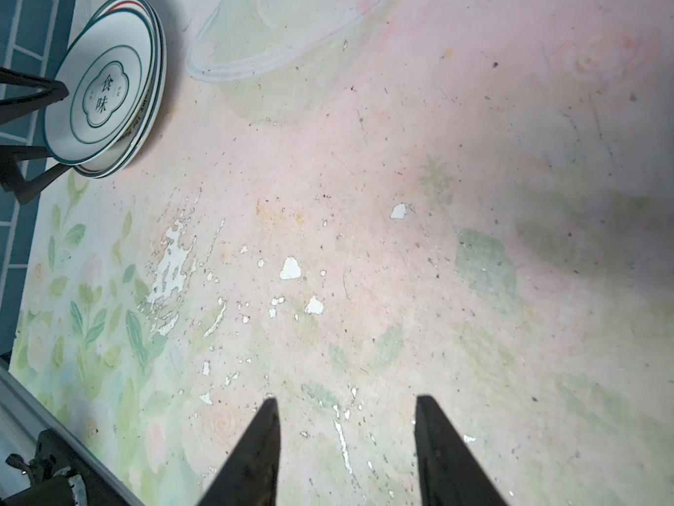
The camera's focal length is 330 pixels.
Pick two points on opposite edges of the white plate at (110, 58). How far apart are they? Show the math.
Real span ~ 18.2 cm
Opposite edges: (65, 162), (134, 12)
Apparent span = sqrt((134 - 65)**2 + (162 - 12)**2) = 165 px
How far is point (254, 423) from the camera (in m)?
0.082
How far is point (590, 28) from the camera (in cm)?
19.1
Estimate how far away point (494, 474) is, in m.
0.190
